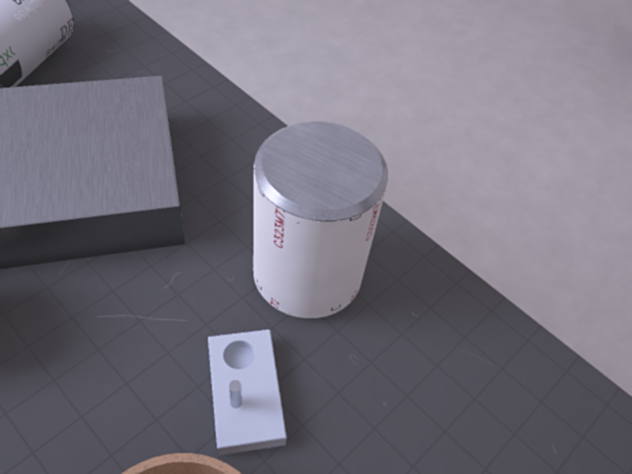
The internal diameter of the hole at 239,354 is 19 millimetres.
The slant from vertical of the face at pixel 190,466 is 3°.
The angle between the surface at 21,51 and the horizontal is 78°.
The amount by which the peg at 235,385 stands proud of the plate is 24 millimetres.
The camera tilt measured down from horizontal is 53°.
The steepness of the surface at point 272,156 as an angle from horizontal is 0°.
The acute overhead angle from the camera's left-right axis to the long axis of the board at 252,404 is 80°.
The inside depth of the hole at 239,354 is 8 millimetres.
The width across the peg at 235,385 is 7 millimetres.
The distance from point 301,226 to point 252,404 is 109 millimetres.
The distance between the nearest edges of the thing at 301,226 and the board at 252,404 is 19 millimetres.
